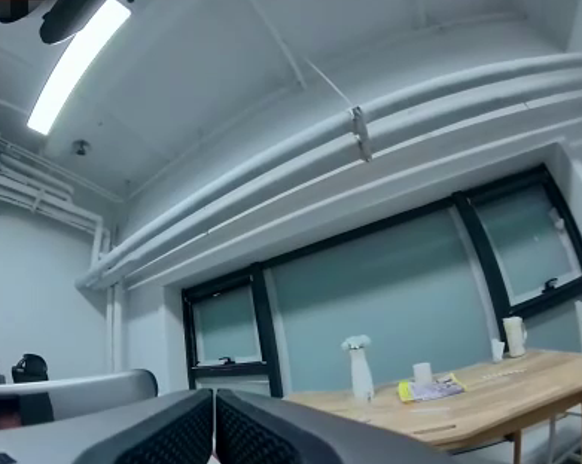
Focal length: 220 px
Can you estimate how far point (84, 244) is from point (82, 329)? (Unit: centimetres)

108.5 cm

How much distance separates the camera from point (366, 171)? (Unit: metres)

1.550 m

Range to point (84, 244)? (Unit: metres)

1.998 m

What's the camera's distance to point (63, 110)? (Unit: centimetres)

141.9 cm

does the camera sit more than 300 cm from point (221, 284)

No

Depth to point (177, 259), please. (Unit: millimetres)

1904 mm

